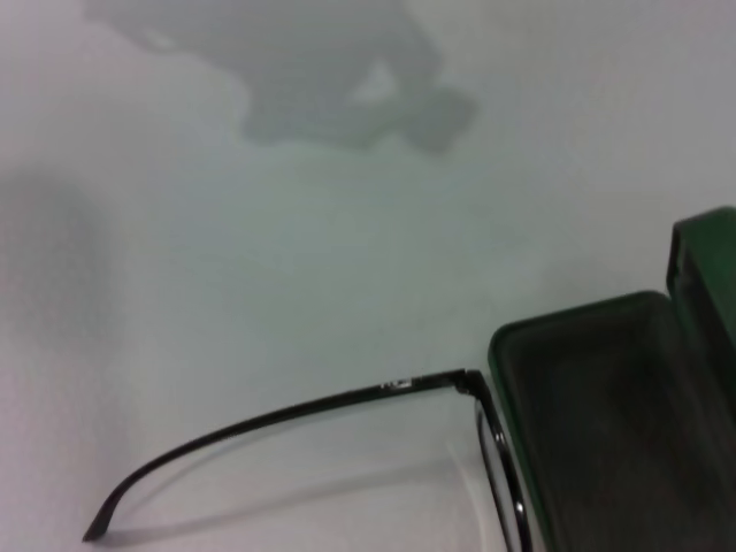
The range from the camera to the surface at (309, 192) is 25.9 cm.
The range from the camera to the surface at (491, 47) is 28.0 cm.
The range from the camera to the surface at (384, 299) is 24.2 cm.
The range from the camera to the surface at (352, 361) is 23.5 cm.
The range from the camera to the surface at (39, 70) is 28.4 cm.
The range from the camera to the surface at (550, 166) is 25.9 cm.
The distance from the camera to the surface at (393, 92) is 27.4 cm.
